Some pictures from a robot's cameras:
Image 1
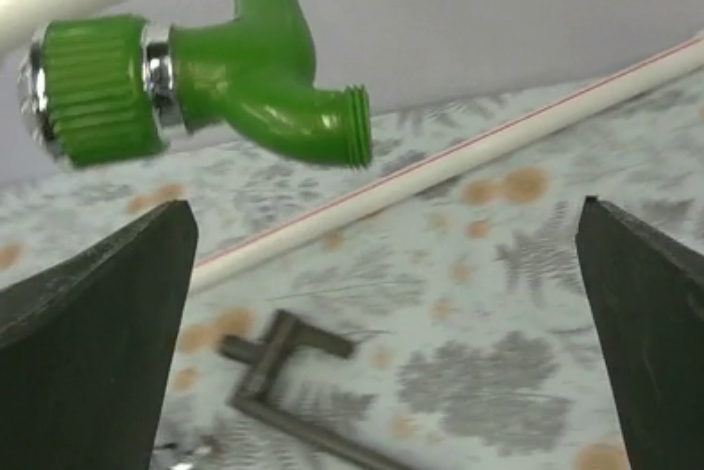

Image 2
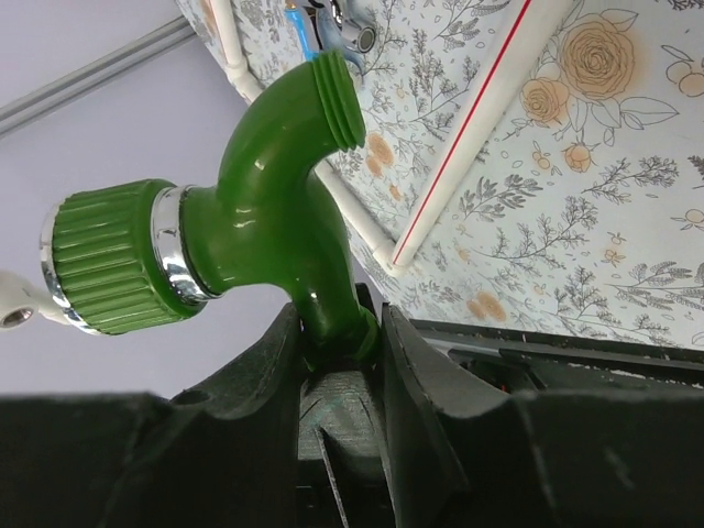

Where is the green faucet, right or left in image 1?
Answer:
left
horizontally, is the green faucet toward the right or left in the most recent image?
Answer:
left
